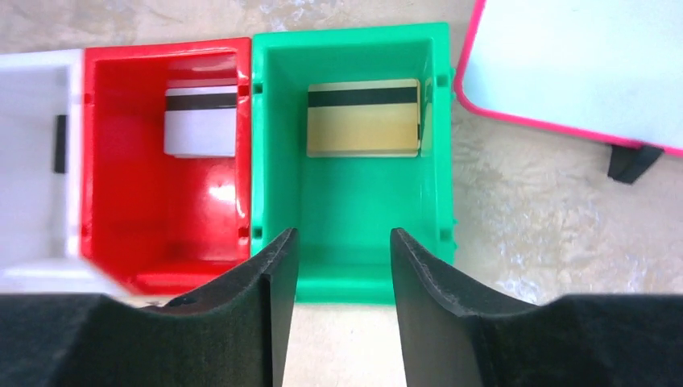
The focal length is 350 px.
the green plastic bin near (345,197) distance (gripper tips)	13.5 cm.
